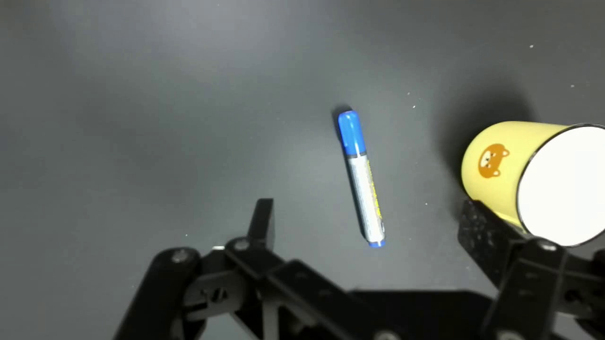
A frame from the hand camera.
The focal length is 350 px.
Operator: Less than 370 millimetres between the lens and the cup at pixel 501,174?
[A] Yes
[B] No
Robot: [A]
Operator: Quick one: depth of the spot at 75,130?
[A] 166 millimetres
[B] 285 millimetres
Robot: [B]
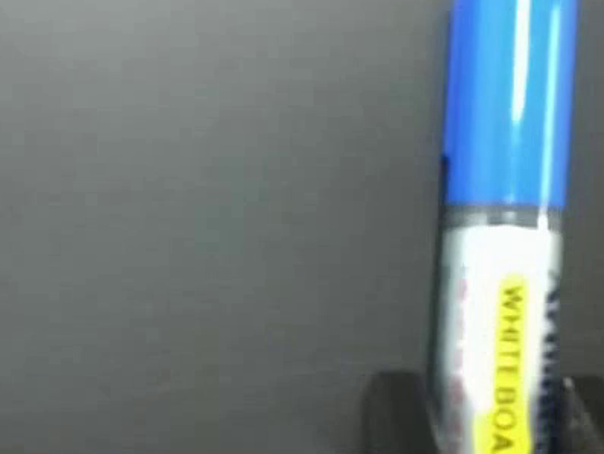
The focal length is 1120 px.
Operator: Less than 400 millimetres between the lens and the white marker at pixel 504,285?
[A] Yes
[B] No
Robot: [A]
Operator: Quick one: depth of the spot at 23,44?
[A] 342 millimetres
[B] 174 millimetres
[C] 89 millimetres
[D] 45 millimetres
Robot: [B]
